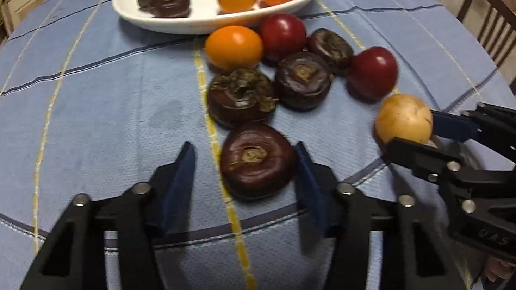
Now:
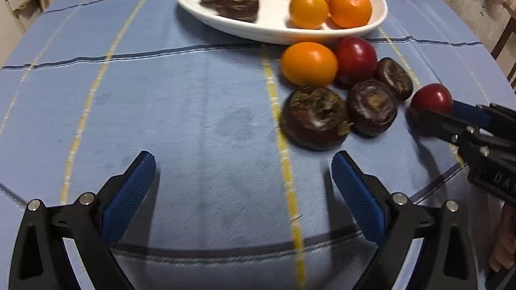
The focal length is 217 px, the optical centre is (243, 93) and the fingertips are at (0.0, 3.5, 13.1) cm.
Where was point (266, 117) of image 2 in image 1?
[196, 105]
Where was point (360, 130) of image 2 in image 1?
[291, 105]
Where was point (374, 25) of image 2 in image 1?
out of view
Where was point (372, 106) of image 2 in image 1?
[301, 79]
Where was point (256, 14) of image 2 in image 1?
[187, 9]
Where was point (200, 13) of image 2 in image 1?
[134, 18]
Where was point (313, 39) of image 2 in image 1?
[236, 23]
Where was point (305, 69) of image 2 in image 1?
[228, 53]
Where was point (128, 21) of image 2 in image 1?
[79, 37]
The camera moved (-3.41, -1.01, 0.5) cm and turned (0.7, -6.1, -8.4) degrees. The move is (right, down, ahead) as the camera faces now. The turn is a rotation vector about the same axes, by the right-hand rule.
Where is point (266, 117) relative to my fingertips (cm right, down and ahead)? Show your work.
Match in image 1: (196, 105)
Lens distortion: small
Corrected for the turn = (196, 105) rotated by (-0.7, 6.1, 8.4) degrees = (218, 102)
Shift in x = 218 - 266 = -48 px
Pixels from centre = 218 - 243 = -25 px
Depth = (focal length * move right - pixels from centre * move ahead) / shift = (217 * (-3.41) - (-25) * 0.5) / (-48) = (-739.97 - (-12.5)) / (-48) = -727.47 / (-48) = 15.2 cm
Right of the camera = (x - centre x) * depth / focal length = (266 - 243) * 15.2 / 217 = 1.6 cm
Down from the camera = (y - centre y) * depth / focal length = (117 - 93) * 15.2 / 217 = 1.7 cm
Offset = (right, down, depth) - fingertips = (1.6, 1.7, 15.2) - (0.0, 3.5, 13.1) = (1.6, -1.8, 2.1) cm
Is that point where the fingertips would close? no
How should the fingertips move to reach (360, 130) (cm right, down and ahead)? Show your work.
Match in image 1: (291, 105)
Lens distortion: too large to triangulate
Estimated depth ≈ 12.9 cm
Right of the camera ≈ 7.9 cm
Down from the camera ≈ 2.5 cm
Offset = (right, down, depth) - fingertips = (7.9, 2.5, 12.9) - (0.0, 3.5, 13.1) = (7.9, -1.0, -0.2) cm
Is that point where the fingertips would close? no
